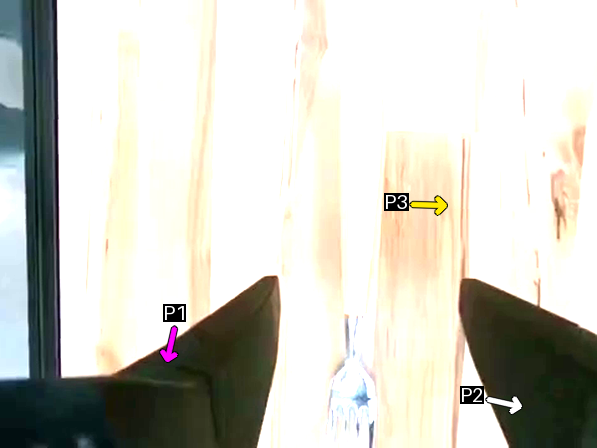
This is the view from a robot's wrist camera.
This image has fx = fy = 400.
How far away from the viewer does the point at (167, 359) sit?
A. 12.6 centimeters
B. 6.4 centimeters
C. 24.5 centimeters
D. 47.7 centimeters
B
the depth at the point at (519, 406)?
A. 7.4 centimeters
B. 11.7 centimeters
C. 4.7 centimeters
A
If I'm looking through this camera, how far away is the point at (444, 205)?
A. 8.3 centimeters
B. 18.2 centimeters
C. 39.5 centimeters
B
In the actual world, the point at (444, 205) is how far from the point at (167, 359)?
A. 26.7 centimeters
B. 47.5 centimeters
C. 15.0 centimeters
C
